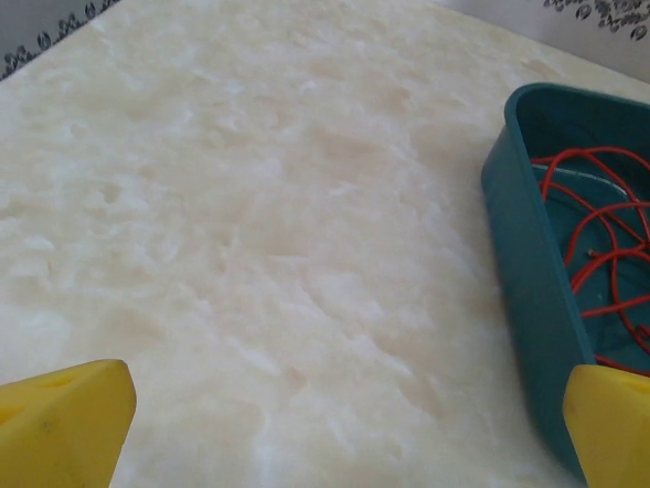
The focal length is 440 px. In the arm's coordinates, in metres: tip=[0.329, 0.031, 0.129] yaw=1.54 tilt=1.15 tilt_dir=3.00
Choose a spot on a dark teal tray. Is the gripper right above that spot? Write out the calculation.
Dark teal tray: pixel (550, 118)
Spot straight below the gripper: (282, 474)
Gap right in the picture ≈ 0.155 m
Gap up in the picture ≈ 0.216 m
Picture right, in the arm's axes = (cos(yaw), sin(yaw)) = (cos(1.54), sin(1.54)) = (0.031, 1.000)
Picture up, in the arm's axes = (-sin(yaw), cos(yaw)) = (-1.000, 0.031)
Move = gap right * picture right + gap up * picture up = 0.155 * (0.031, 1.000) + 0.216 * (-1.000, 0.031) = (-0.211, 0.162) m
New position = tip + move = (0.329, 0.031) + (-0.211, 0.162) = (0.118, 0.193) m
Distance to move = sqrt((-0.211)^2 + 0.162^2) = 0.266 m
Lined up (within 0.02 m)? 0.266 >= 0.02, so no
